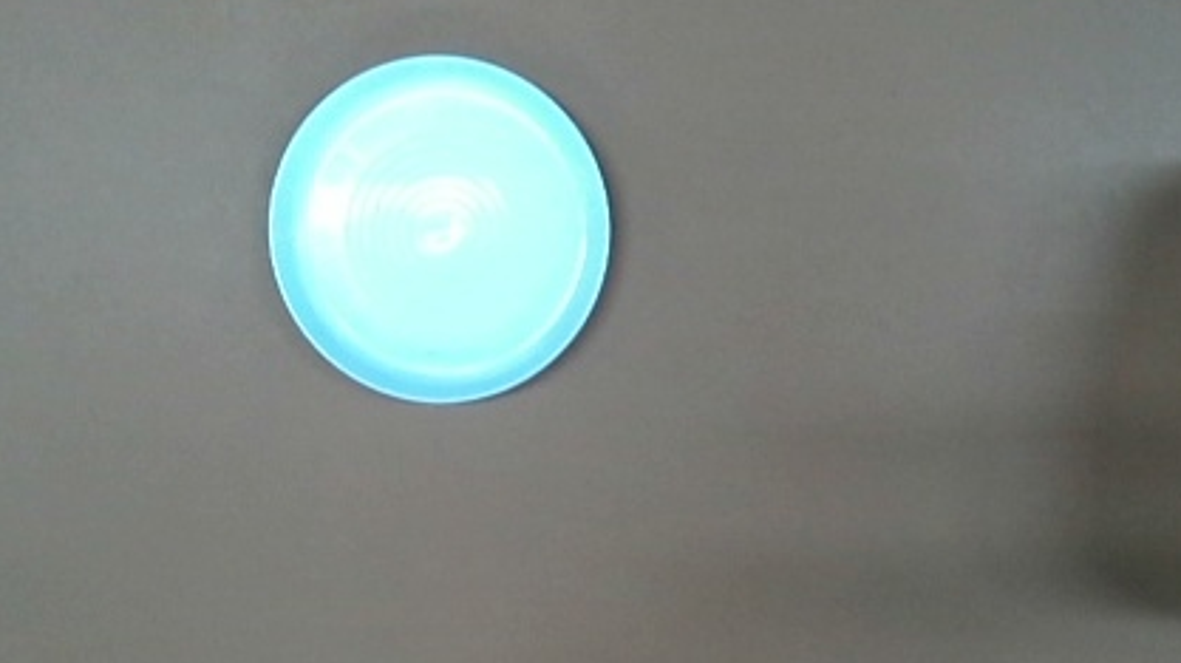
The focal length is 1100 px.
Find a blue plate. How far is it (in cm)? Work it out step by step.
Position in the image: (437, 228)
Opposite edges: (438, 55), (438, 403)
Span in pixels = 403 - 55 = 348 px
Real span ≈ 18.7 cm
Depth = focal length · real span / span in pixels = 1100 · 18.7 / 348 = 59.1 cm
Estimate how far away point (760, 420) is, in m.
0.622
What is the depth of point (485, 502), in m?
0.630
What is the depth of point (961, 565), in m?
0.630
